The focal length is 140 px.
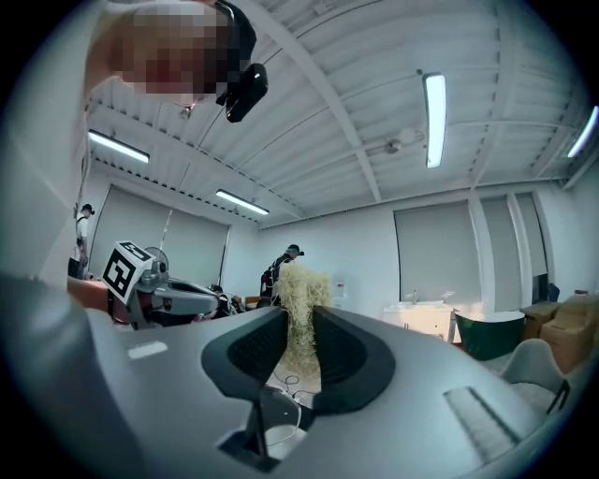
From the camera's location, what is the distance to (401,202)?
239.6 cm

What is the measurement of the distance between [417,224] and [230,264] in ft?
15.197

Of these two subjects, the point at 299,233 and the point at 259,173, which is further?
the point at 299,233

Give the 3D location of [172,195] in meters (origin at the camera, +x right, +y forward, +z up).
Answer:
(-3.137, 2.634, 1.017)

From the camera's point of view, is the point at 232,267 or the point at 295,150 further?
the point at 232,267

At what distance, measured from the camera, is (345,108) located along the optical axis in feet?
3.606

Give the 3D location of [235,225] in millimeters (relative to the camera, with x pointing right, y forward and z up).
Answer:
(-2027, 4034, 337)

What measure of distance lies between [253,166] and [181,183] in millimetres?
1843

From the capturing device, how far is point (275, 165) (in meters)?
2.014

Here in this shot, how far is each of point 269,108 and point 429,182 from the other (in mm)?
2726

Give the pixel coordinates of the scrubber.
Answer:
(299, 299)

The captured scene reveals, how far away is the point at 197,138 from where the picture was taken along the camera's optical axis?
1.403 metres

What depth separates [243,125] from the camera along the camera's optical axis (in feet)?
4.364

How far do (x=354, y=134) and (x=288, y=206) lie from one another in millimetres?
2133

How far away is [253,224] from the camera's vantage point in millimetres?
4512

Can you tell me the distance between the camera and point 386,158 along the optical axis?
1669 mm

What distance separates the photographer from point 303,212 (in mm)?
3546
